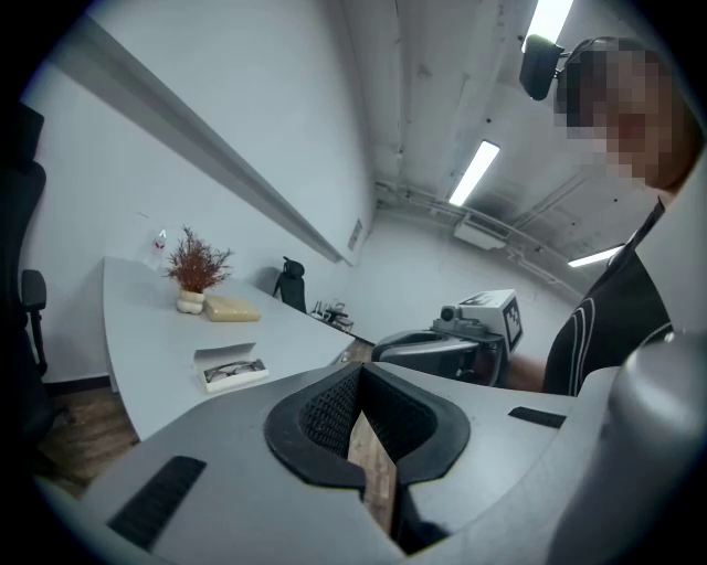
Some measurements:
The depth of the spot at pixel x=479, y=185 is 2.17 metres.
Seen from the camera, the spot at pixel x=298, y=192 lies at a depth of 1.25 metres.
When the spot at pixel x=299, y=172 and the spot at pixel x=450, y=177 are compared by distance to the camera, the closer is the spot at pixel x=299, y=172.
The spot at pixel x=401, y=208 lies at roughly 3.48 metres from the camera.
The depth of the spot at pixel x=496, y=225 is 2.40 metres.
